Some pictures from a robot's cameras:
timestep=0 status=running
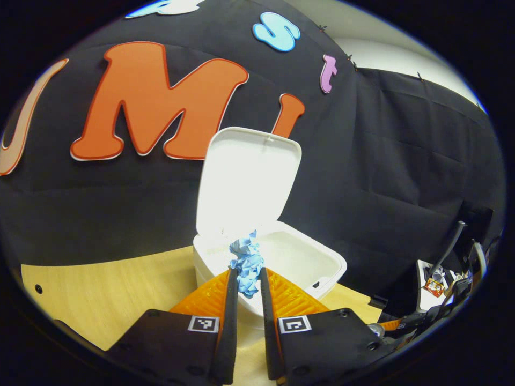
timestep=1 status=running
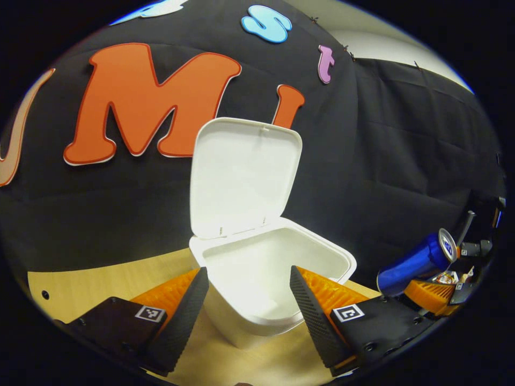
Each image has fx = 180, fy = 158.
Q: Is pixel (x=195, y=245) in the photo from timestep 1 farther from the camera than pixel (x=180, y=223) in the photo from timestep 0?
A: No.
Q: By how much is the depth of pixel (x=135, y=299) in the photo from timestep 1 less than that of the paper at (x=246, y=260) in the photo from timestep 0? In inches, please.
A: 3.2 in.
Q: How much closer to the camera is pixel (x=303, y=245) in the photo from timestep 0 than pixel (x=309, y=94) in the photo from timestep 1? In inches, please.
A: 14.4 in.
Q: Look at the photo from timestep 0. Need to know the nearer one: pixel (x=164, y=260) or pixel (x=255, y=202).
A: Pixel (x=255, y=202).
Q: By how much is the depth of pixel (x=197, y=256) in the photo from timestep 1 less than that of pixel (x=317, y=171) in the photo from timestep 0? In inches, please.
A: 28.0 in.
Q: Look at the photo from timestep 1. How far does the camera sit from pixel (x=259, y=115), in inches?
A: Approximately 22.4 in.
